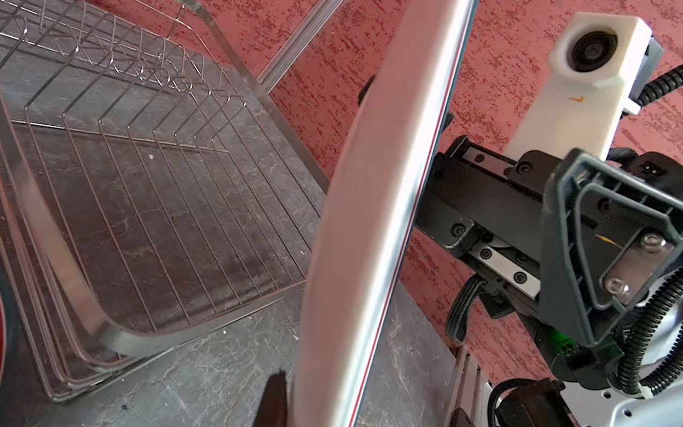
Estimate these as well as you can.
Which sits further from the lens, the point at (515, 339) or the point at (453, 154)?
The point at (515, 339), I'd say.

Compute the norm of the vector from the point at (566, 300) to the point at (616, 301).
Around 0.8 in.

Please tell me the depth of the point at (616, 301) as seen from the camera.
It's 6.0 in away.

Camera-to-point at (485, 296) range?
About 9.2 in from the camera.

Distance of the point at (467, 402) from the lens?
Approximately 3.8 in.

